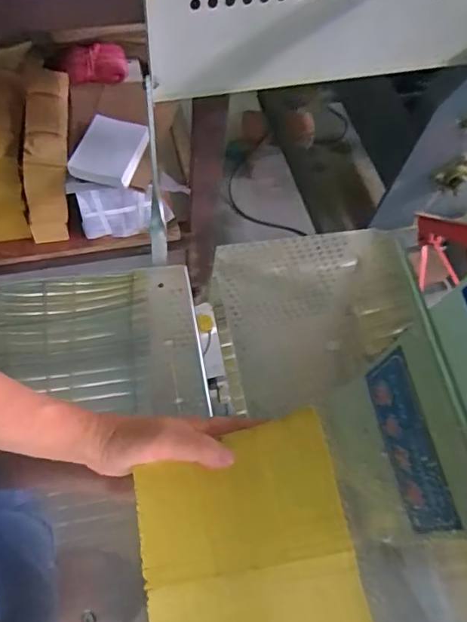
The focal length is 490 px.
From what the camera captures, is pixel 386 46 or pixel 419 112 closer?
pixel 386 46

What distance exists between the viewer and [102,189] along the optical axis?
957 millimetres

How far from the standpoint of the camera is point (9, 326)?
1086 mm

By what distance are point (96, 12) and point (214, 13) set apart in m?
0.206

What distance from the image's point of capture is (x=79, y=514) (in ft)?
2.234

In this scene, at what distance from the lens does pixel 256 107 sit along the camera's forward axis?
167.6cm

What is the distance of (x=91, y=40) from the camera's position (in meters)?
1.074

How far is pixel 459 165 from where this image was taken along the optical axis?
1206 mm

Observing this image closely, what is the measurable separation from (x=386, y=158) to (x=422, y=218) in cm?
56.1

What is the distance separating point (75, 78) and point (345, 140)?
107.6 cm

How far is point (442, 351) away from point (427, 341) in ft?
0.075

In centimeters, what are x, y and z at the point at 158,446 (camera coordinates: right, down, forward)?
(-5.9, 10.6, 36.8)

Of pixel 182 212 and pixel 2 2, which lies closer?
pixel 2 2

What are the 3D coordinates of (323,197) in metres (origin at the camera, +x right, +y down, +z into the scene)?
(0.341, -0.432, 2.007)

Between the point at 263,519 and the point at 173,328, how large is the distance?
0.779 metres

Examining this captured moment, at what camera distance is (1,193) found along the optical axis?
3.163 ft

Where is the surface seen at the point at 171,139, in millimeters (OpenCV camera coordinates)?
(-133, -353, 1064)

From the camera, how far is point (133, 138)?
95.6cm

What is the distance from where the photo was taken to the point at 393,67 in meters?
0.691

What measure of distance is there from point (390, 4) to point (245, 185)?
1125 mm

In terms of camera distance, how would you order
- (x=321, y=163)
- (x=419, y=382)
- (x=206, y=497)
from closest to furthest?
(x=206, y=497) < (x=419, y=382) < (x=321, y=163)

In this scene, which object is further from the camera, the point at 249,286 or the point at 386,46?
the point at 249,286

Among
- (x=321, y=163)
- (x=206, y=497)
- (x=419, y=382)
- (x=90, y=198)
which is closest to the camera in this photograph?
(x=206, y=497)
